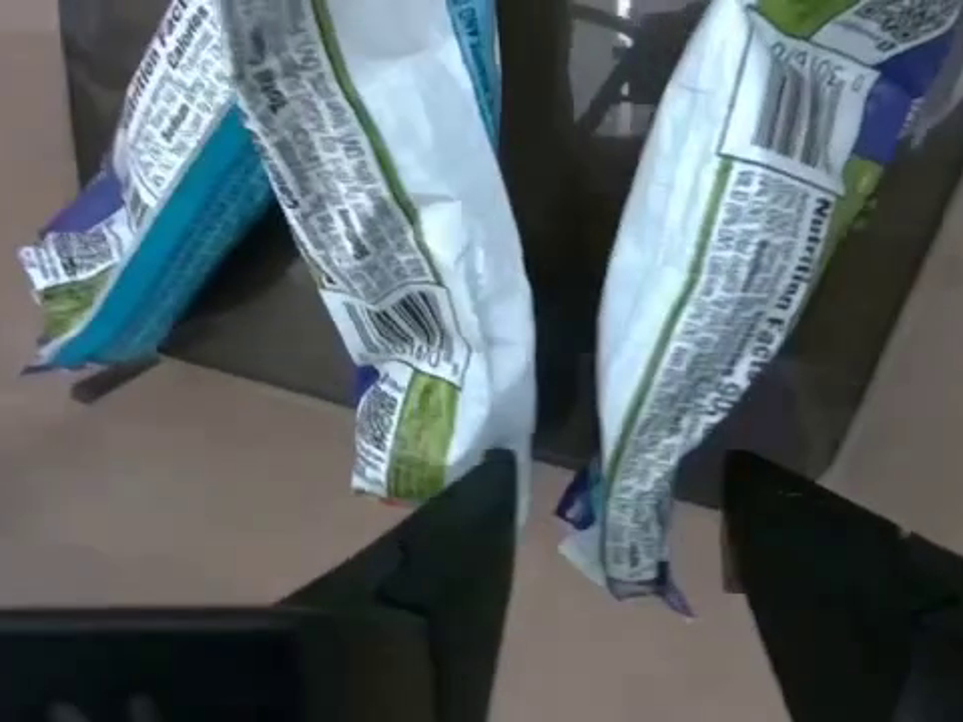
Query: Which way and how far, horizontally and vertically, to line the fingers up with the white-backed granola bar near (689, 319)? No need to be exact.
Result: The offset is 8 mm to the right and 28 mm up.
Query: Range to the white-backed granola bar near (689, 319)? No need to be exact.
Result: 97 mm from the camera.
